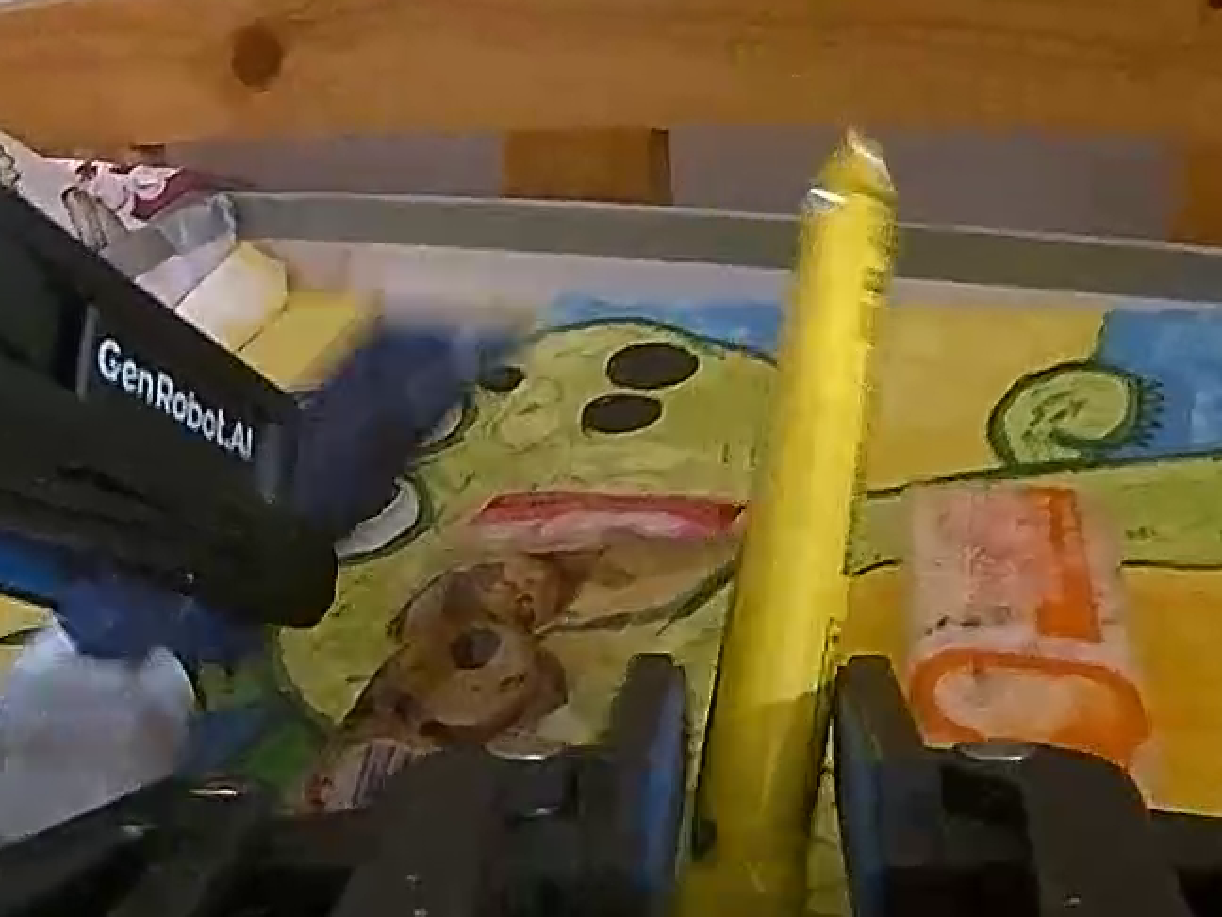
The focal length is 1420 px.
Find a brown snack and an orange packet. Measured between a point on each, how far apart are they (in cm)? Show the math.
Brown snack: at (466, 657), depth ≈ 22.8 cm
Orange packet: at (1013, 600), depth ≈ 21.6 cm
Difference in the image plane ≈ 8.9 cm
Depth difference = 22.8 - 21.6 = 1.2 cm
Distance = √(difference in the image plane² + depth difference²) = √(8.9² + 1.2²) = 9.0 cm
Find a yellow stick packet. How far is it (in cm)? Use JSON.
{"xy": [806, 563], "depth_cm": 12.9}
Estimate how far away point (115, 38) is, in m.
0.43
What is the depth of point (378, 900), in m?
0.07
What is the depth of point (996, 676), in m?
0.20
